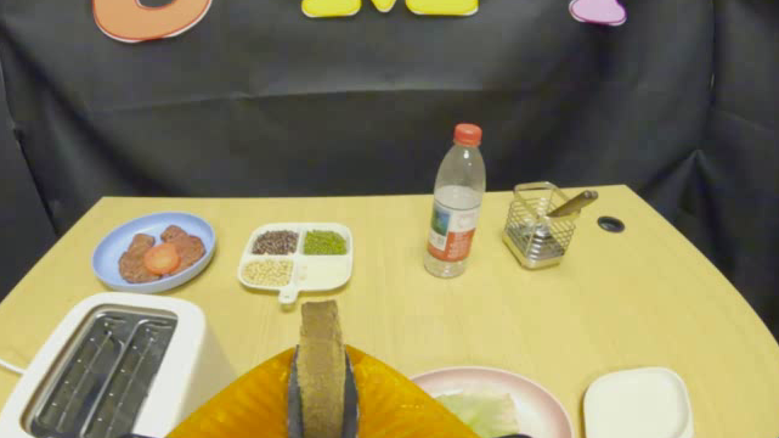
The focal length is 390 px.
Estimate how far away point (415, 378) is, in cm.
33.4
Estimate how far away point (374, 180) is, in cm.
87.1
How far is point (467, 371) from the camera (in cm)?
33.6
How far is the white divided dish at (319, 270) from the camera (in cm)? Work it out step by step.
Actual size ≈ 16.3 cm
Edges: (238, 264), (351, 264)
Size in the image = 351 − 238 = 113 px
Depth = focal length × actual size / size in the image = 390 × 16.3 / 113 = 56.3 cm
